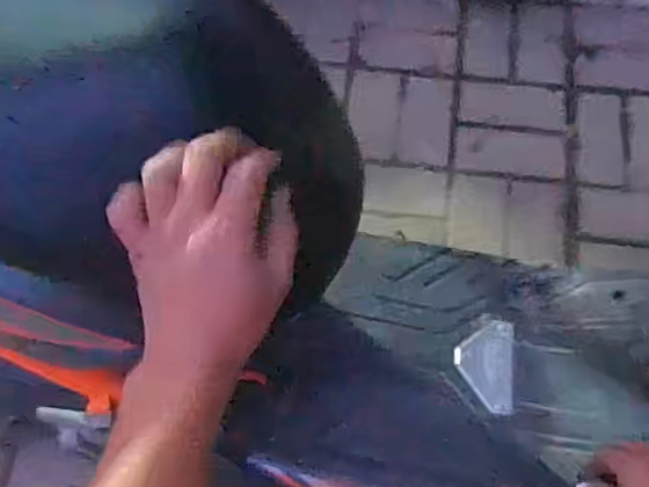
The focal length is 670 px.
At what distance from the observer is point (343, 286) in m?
0.724

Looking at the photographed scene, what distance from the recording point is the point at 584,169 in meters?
1.112

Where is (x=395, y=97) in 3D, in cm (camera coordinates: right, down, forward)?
(12.6, -25.8, 118.9)

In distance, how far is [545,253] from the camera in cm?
106.4

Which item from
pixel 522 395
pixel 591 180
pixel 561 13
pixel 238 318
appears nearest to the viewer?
pixel 238 318

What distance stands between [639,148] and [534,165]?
6.92 inches

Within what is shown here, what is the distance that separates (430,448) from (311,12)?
877mm

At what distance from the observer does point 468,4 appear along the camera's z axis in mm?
1290

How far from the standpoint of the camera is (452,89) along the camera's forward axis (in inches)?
47.45

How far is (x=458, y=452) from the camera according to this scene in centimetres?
66.9

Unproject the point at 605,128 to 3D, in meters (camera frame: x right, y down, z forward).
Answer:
(0.480, -0.197, 1.128)

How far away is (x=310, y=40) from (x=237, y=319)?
0.957m

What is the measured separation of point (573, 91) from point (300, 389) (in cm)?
78.9

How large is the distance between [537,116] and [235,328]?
93.4 cm

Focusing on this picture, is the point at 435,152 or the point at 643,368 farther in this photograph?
the point at 435,152

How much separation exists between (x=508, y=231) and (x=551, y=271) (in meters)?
0.304

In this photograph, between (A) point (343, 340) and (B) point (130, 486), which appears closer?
(B) point (130, 486)

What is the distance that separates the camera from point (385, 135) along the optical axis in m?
1.155

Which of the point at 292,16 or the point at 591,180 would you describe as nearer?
the point at 591,180

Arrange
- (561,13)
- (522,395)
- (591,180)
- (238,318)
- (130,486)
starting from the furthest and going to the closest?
(561,13) → (591,180) → (522,395) → (238,318) → (130,486)

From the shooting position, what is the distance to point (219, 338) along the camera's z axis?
36.0 centimetres

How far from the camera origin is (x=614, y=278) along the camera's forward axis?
76.1cm

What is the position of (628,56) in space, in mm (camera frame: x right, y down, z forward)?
(536, -330, 1163)
